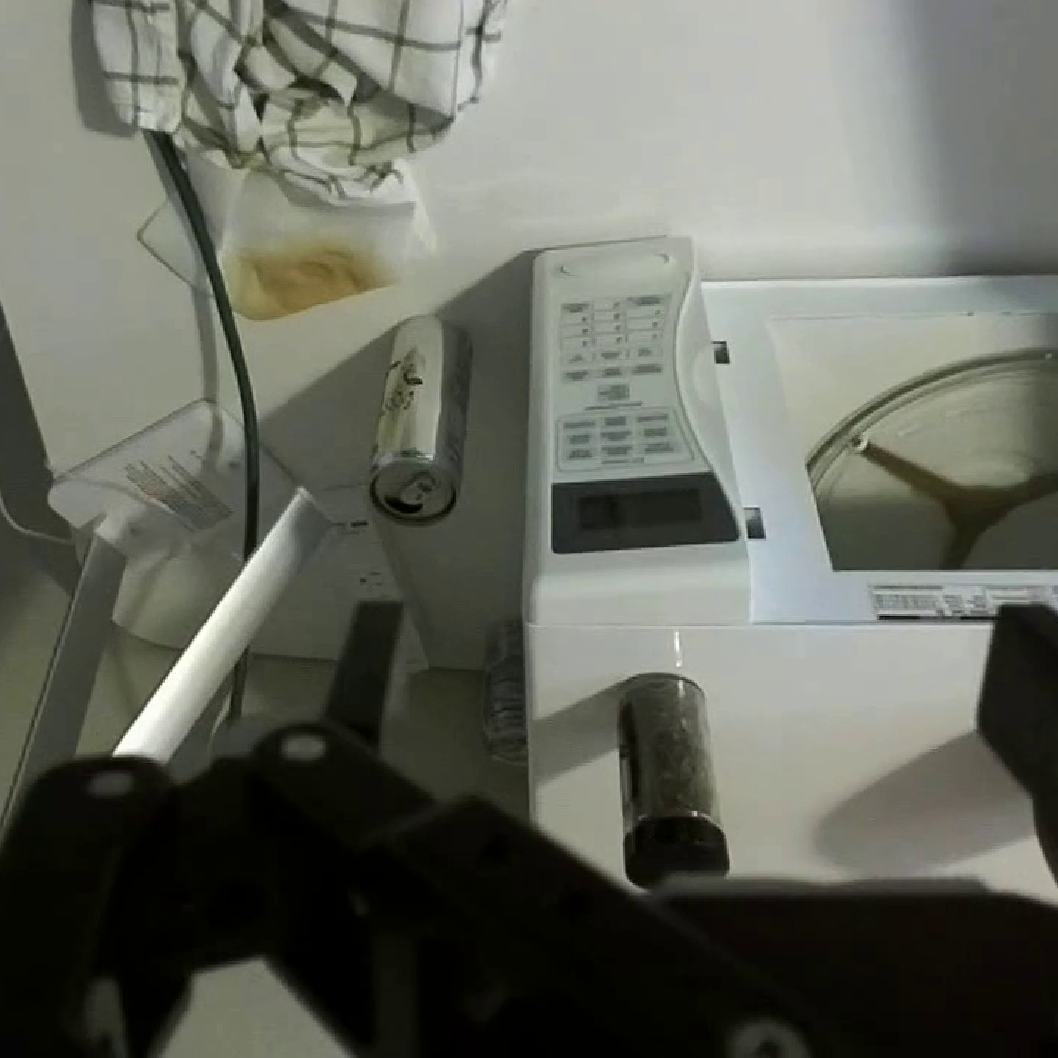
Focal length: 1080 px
### need distance the white microwave at [632, 582] to the can at [423, 418]
23.1 centimetres

### Does a 10 centimetres opening suffice to grasp the can at [423, 418] across its width? True or false?
True

### farther from camera: the white table at [713, 132] or the white microwave at [632, 582]?
The white table

### I need the actual distance from the white table at [713, 132] to the white upright rod at [227, 632], not the on-screen one.
41.9 centimetres

